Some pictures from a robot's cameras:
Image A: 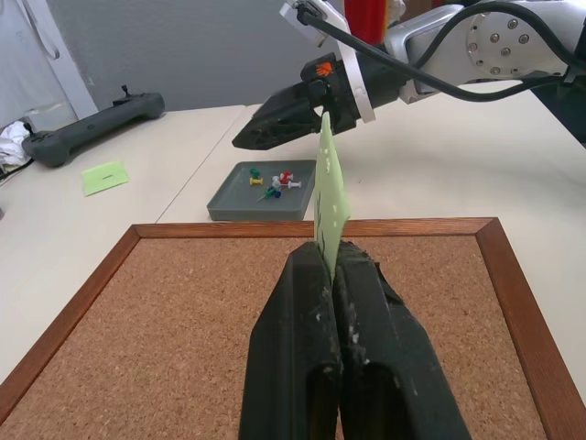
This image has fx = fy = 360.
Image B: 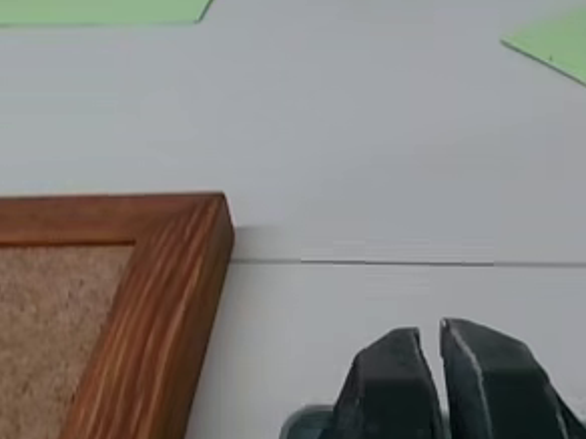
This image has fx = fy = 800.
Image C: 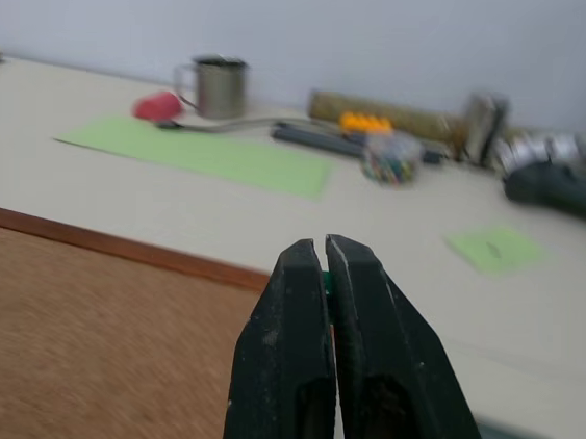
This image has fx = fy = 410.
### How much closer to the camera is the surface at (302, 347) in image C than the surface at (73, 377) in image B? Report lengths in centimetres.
10.1 cm

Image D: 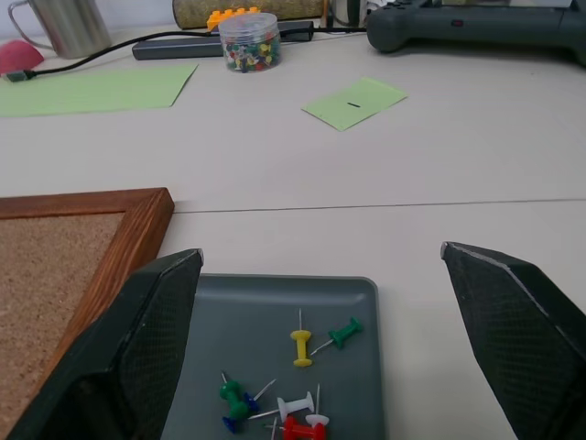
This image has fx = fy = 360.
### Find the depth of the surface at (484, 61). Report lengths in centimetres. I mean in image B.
28.7 cm

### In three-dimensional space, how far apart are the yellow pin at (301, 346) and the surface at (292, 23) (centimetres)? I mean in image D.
41.8 cm

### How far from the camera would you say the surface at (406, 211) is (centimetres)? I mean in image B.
21.8 cm

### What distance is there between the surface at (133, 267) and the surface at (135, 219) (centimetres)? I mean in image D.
3.3 cm

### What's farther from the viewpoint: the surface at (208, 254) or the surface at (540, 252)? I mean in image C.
the surface at (540, 252)

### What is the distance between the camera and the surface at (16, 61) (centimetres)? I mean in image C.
69.3 cm

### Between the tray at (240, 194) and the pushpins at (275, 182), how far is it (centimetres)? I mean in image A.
3.6 cm

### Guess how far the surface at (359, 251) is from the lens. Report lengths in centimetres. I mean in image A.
8.3 cm

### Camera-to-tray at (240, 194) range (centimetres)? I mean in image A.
35.8 cm

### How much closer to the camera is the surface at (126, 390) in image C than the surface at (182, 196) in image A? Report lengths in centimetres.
19.6 cm

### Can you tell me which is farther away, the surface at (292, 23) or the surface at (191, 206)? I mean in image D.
the surface at (292, 23)

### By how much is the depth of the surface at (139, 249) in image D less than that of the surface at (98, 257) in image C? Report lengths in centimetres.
8.2 cm

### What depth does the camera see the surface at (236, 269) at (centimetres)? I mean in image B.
20.4 cm

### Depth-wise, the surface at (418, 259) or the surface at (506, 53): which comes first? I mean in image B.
the surface at (418, 259)

